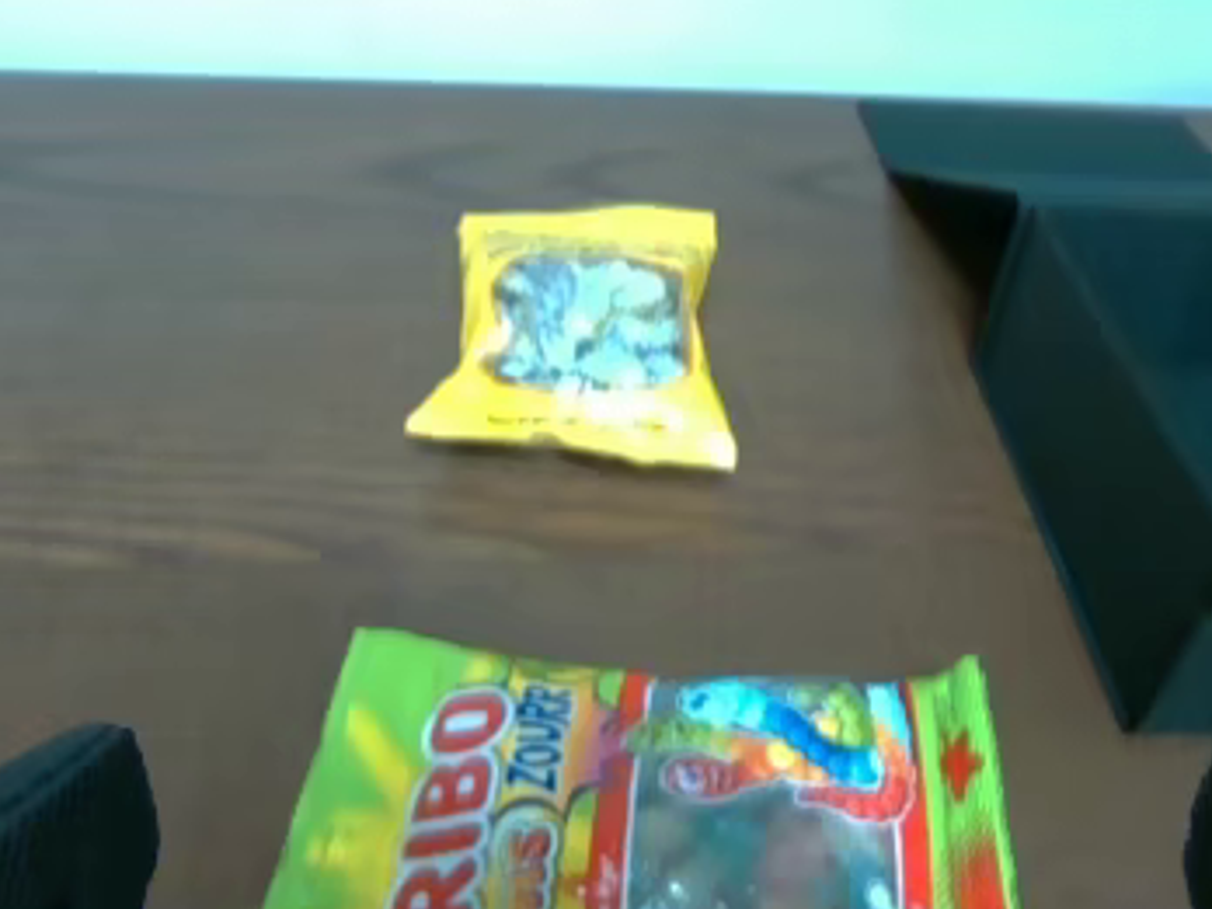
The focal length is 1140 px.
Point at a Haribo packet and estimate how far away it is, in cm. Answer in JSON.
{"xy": [604, 841], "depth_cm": 26.7}
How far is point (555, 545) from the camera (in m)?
0.38
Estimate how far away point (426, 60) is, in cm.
62.8
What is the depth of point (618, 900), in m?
0.26
